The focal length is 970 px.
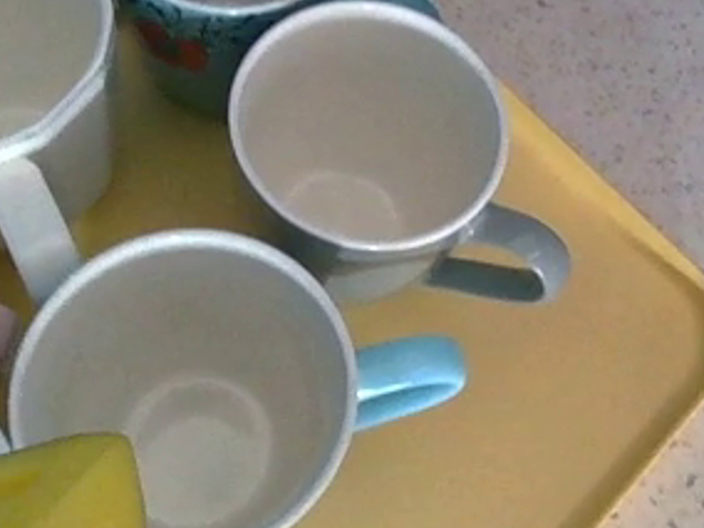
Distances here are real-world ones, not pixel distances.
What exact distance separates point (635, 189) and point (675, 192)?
0.69 inches

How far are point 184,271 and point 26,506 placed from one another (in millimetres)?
192

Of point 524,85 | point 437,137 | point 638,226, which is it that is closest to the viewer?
point 437,137

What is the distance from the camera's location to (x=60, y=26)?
0.290 metres

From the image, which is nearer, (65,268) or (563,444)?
(65,268)

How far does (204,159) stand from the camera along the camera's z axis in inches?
14.80

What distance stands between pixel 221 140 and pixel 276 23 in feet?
0.314

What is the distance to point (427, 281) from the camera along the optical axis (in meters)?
0.337

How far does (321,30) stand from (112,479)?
21.7cm

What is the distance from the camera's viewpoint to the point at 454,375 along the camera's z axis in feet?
0.882

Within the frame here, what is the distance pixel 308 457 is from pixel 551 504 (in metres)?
0.110

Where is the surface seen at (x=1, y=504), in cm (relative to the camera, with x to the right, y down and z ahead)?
(-2.7, 1.8, 8.1)

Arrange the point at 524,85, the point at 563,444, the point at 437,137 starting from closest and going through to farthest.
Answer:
the point at 437,137, the point at 563,444, the point at 524,85

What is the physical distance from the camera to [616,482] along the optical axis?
35.1 centimetres

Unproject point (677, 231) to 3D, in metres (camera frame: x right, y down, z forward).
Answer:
(0.135, -0.013, 0.391)

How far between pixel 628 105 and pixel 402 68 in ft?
0.495

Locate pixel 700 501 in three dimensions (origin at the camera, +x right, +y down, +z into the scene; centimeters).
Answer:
(12.8, 8.7, 35.6)

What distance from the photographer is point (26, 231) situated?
0.836 feet

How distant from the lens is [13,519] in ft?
0.256

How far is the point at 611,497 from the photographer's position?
0.349 meters

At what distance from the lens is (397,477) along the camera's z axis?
345 mm

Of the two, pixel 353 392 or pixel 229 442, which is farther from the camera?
pixel 229 442

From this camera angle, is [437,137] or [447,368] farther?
[437,137]
